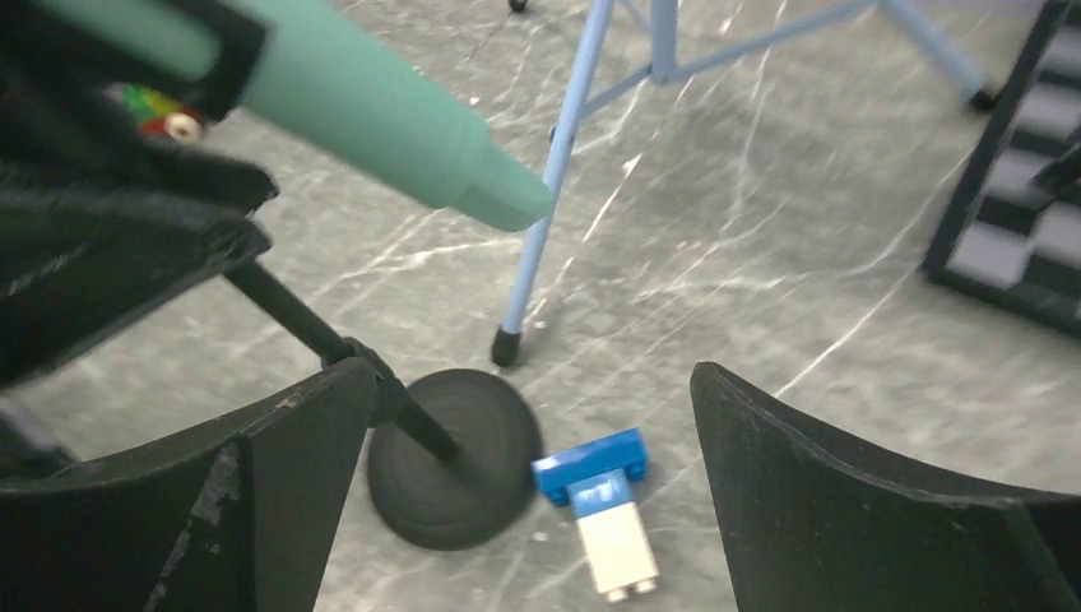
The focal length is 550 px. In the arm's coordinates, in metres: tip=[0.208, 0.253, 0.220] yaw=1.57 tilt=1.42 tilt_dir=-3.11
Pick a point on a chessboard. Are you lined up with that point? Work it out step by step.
Chessboard: at (1003, 254)
Where the gripper would land, going straight down: (603, 508)
Error right in the image ≈ 0.261 m
Error up in the image ≈ 0.147 m
Image right, in the arm's axes = (cos(yaw), sin(yaw)) = (cos(1.57), sin(1.57)) = (0.001, 1.000)
Image up, in the arm's axes = (-sin(yaw), cos(yaw)) = (-1.000, 0.001)
Move = error right · image right + error up · image up = 0.261 · (0.001, 1.000) + 0.147 · (-1.000, 0.001) = (-0.147, 0.261) m
Goal = tip + move = (0.208, 0.253) + (-0.147, 0.261) = (0.061, 0.514) m
Distance to move = √((-0.147)² + 0.261²) = 0.300 m
Lined up (within 0.02 m)? 0.300 ≥ 0.02, so no
